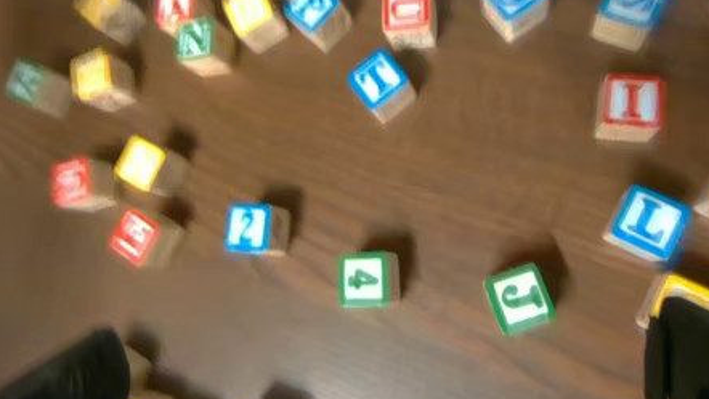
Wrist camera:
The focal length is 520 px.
If someone looks at this photo as it is, which side, left or right, should they search for the green block at pixel (517, 292)?
a: left b: right
=> b: right
To get the blue-bordered cube at pixel (650, 221) sliding away from the green block at pixel (517, 292), which side of it do I hit, left or right, camera view?
a: right b: left
=> b: left
Judged from the camera's view, is the sentence 'the blue-bordered cube at pixel (650, 221) is not on the gripper's left' false or true?
a: false b: true
=> b: true
